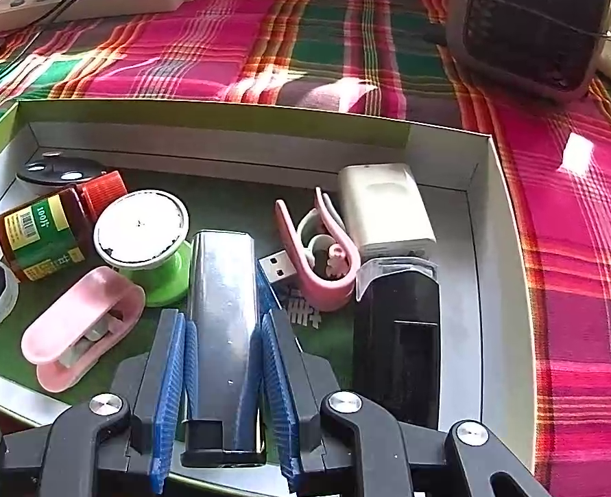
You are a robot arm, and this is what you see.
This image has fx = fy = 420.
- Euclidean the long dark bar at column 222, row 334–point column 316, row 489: 54 millimeters.
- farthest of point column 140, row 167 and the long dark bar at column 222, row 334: Point column 140, row 167.
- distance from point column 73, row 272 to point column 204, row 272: 73 millimeters.
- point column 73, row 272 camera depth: 158 millimeters.
